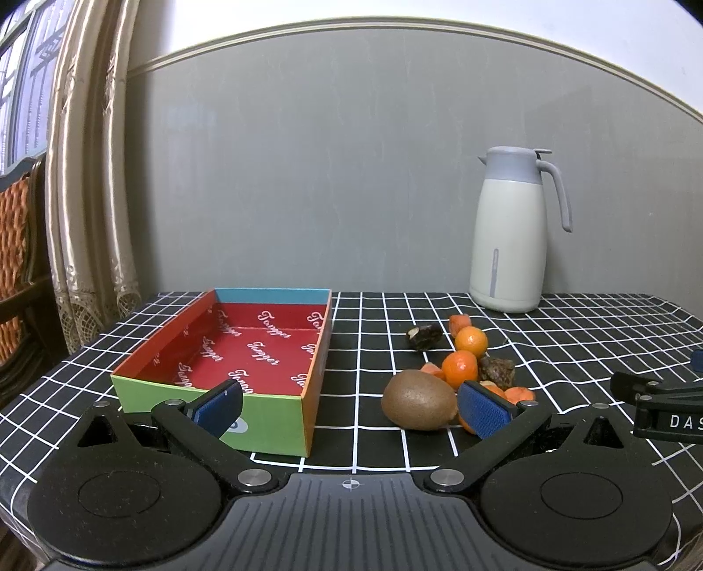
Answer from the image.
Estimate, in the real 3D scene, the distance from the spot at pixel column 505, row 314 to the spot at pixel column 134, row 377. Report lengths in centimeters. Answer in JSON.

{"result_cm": 49.8}

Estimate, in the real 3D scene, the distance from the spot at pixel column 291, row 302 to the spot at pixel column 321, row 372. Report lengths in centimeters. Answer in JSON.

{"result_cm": 14.9}

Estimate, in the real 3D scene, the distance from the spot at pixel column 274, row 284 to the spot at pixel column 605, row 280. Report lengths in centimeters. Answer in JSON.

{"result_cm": 72.1}

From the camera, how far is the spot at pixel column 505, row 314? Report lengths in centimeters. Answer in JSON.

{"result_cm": 47.8}

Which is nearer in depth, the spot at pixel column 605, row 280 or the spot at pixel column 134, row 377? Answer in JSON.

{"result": "spot at pixel column 134, row 377"}

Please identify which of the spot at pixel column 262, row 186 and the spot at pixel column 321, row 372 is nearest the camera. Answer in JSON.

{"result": "spot at pixel column 321, row 372"}

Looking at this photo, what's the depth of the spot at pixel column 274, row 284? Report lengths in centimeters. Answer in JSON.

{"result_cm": 63.7}

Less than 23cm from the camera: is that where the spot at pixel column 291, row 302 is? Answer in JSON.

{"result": false}

